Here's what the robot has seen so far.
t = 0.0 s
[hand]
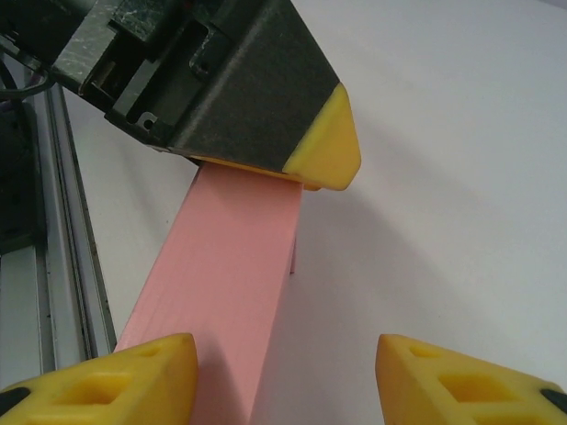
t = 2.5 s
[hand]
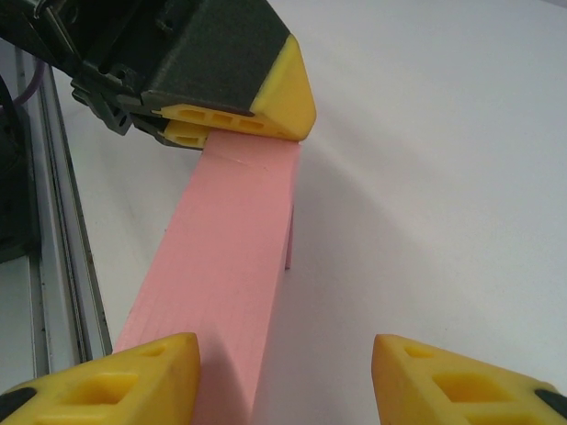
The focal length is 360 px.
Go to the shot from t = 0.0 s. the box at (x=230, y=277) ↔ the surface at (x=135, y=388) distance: 4.9 cm.
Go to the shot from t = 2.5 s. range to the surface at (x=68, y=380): 6.6 cm.
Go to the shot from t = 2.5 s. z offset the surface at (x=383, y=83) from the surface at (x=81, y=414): 32.4 cm.
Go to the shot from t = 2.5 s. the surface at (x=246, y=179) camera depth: 13.9 cm.
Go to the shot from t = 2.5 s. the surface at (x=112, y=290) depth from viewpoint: 21.7 cm.
